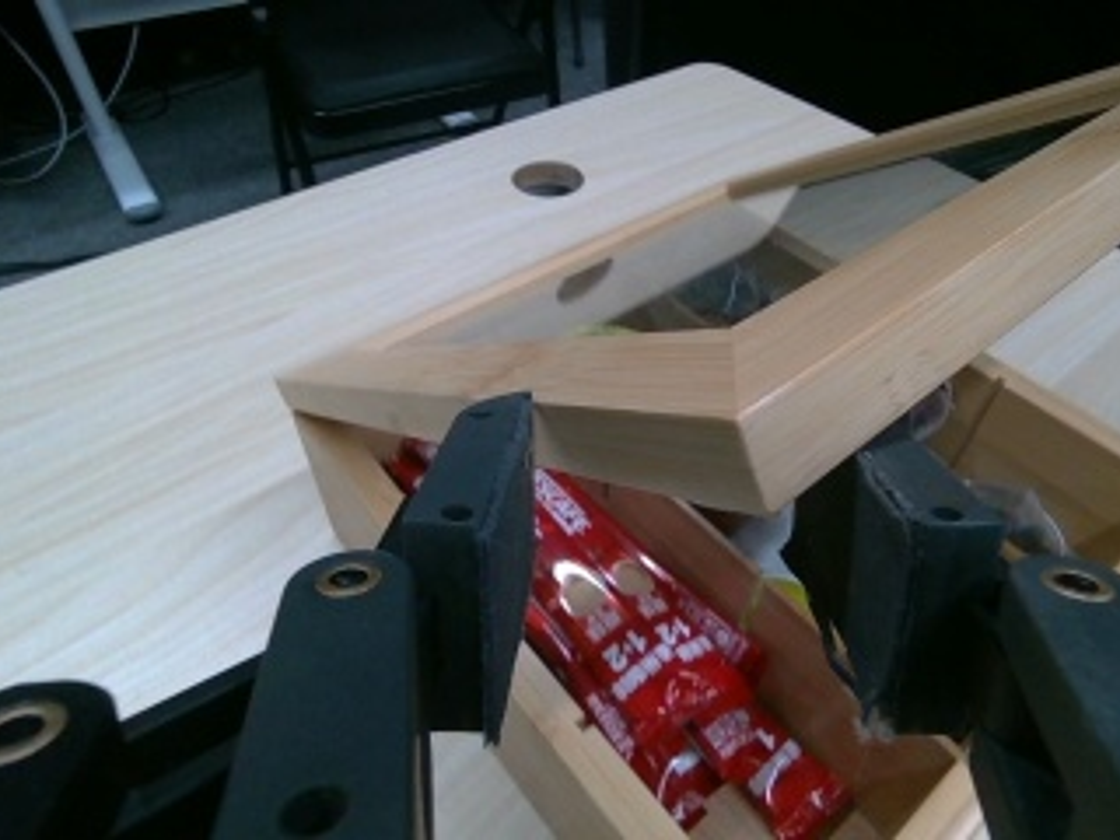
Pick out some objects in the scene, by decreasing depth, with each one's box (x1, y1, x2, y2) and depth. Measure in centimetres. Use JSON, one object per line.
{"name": "red stick packet", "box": [382, 448, 427, 494], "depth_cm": 28.4}
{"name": "red stick packet", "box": [536, 469, 763, 682], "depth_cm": 25.9}
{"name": "red stick packet", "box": [690, 704, 850, 840], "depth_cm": 23.6}
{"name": "red stick packet", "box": [532, 514, 749, 742], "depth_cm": 22.2}

